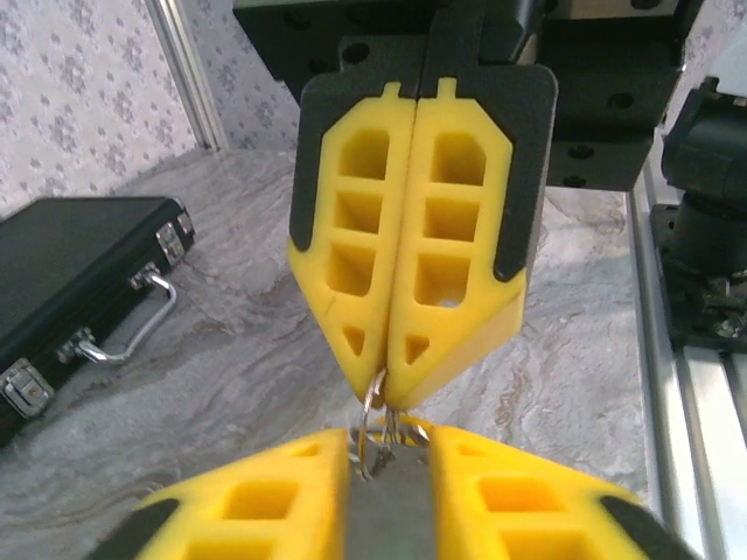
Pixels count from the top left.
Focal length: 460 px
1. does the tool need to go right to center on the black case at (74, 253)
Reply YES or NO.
NO.
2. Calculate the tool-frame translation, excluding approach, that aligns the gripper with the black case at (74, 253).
Left: 289 mm and down: 88 mm.
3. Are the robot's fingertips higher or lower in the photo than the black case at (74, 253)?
Lower.
